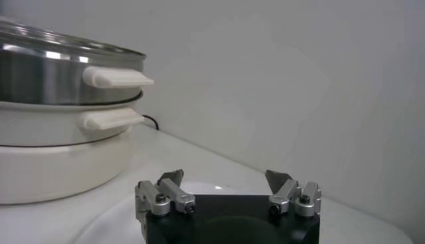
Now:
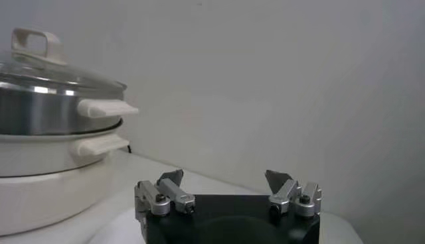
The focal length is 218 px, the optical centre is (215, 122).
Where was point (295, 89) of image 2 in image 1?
[343, 64]
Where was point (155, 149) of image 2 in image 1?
[179, 127]
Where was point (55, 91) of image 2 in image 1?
[58, 56]
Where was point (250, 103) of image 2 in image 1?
[286, 80]
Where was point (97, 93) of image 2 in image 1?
[106, 60]
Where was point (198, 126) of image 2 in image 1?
[225, 105]
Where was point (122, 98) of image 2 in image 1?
[140, 68]
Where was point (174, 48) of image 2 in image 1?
[203, 16]
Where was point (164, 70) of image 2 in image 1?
[191, 41]
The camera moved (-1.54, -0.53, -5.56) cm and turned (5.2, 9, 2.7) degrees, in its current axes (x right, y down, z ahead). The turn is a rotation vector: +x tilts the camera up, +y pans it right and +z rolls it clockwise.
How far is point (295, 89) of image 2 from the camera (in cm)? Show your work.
Match in image 1: (343, 64)
Lens distortion: small
With the camera's turn undone = (343, 64) rotated by (-5.2, -9, -2.7) degrees = (296, 84)
Parallax in y = 84 − 89 = -5 px, too small to triangulate
Estimated depth ≈ 53.8 cm
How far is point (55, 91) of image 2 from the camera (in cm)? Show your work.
Match in image 1: (58, 56)
Lens distortion: small
With the camera's turn undone = (58, 56) rotated by (-5.2, -9, -2.7) degrees = (1, 79)
Parallax in x = 1 − 55 = -54 px
Pixels from centre = 1 − 215 = -214 px
Depth = (focal length × move right − pixels from centre × move ahead) / parallax = (218 × (-1.54) − (-214) × (-5.56)) / (-54) = (-335.72 − 1189.84) / (-54) = -1525.56 / (-54) = 28.3 cm
